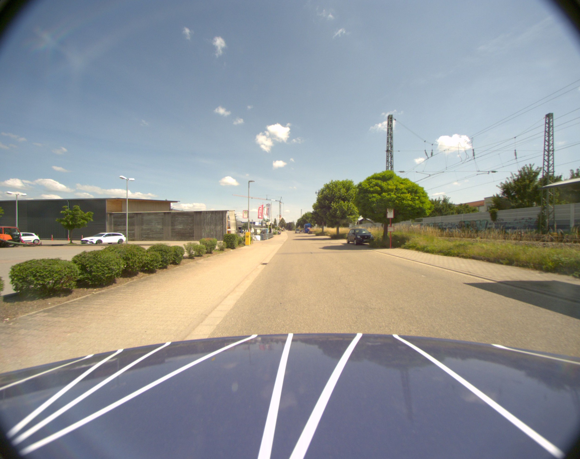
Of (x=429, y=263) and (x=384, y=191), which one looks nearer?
(x=429, y=263)

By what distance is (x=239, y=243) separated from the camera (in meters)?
18.2

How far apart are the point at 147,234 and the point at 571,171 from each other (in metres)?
56.2

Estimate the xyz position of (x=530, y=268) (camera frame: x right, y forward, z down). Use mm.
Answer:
(8065, 6849, 1225)

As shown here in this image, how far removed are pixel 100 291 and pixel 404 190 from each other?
16170mm

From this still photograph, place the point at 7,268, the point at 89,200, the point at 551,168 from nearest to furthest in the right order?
the point at 7,268
the point at 551,168
the point at 89,200

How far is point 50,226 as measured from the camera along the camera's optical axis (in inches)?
1469

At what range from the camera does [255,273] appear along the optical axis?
321 inches

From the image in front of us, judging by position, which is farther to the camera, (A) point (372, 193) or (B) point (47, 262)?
(A) point (372, 193)

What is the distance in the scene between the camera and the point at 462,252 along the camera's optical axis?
32.8ft

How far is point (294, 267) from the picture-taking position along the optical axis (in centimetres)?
918

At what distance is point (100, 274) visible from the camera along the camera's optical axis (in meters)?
4.85

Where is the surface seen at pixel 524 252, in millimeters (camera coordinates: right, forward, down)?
(8918, 7793, 788)

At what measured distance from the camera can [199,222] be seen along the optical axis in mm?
33330

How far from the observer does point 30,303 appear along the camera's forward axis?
3.86 metres

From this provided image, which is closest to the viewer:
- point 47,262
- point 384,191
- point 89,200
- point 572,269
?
point 572,269

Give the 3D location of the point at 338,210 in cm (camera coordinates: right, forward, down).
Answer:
(691, 2979, -309)

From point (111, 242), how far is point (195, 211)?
11.3 metres

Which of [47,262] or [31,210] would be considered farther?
[31,210]

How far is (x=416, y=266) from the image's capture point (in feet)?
28.8

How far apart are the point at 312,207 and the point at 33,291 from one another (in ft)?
154

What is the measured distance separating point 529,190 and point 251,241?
114ft

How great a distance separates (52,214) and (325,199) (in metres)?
49.2
